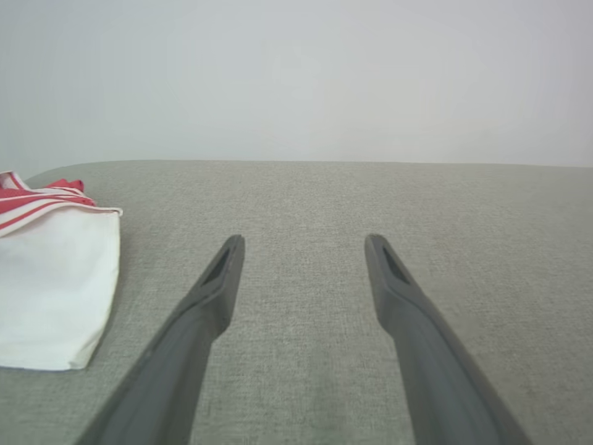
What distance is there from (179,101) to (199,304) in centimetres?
56.7

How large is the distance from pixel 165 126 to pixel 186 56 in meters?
0.13

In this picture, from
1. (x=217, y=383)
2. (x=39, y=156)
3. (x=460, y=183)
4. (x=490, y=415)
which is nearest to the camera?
(x=490, y=415)

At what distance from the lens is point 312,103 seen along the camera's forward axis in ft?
1.84

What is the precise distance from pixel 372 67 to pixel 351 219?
0.38 metres

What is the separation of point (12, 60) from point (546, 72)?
95.5cm

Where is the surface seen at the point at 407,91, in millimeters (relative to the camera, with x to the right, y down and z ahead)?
(205, -241, 556)

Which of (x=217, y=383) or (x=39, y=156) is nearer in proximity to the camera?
(x=217, y=383)

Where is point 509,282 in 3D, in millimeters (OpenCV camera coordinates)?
(163, 46, 221)

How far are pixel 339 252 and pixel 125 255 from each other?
175 mm

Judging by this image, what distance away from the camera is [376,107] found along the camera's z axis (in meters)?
0.57

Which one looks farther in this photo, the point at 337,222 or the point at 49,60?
the point at 49,60

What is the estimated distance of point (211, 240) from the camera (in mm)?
259

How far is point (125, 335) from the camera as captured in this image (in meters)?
0.18

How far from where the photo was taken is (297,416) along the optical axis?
0.490 ft

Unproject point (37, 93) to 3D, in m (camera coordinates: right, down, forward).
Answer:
(-0.466, -0.233, 0.539)

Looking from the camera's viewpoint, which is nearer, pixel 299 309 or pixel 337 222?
pixel 299 309

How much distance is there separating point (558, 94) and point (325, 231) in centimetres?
61.6

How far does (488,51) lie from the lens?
523mm

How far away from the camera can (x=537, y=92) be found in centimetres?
55.8

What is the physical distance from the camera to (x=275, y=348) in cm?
17.7

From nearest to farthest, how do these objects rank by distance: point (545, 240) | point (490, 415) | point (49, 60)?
point (490, 415) < point (545, 240) < point (49, 60)

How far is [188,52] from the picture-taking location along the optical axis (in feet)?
1.69
